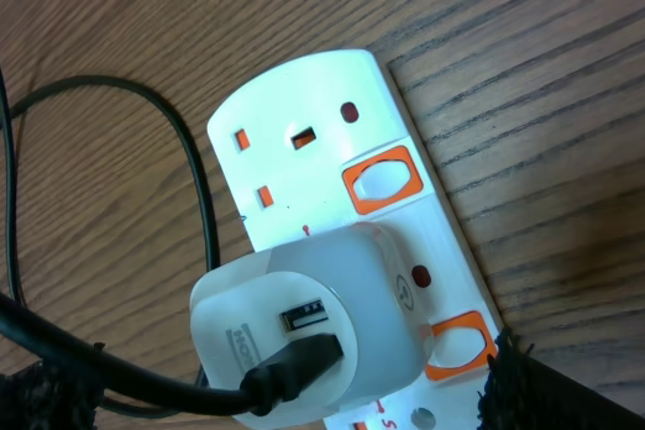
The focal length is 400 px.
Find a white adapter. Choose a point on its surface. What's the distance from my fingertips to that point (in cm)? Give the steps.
Where the fingertips would meet: at (297, 367), depth ≈ 9.5 cm
White adapter: at (321, 284), depth ≈ 9.7 cm
Ahead = object depth - fingertip depth = 9.7 - 9.5 = 0.2 cm
Right of the fingertips ≈ 0.6 cm
Down from the fingertips ≈ -1.9 cm
Straight-line distance = sqrt(ahead^2 + right^2 + down^2) = sqrt(0.2^2 + 0.6^2 + (-1.9)^2) = 2.0 cm
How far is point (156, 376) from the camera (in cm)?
6.6
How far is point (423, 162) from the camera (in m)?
0.12
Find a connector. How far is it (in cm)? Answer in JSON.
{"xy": [281, 377], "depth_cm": 8.1}
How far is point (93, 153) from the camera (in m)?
0.22
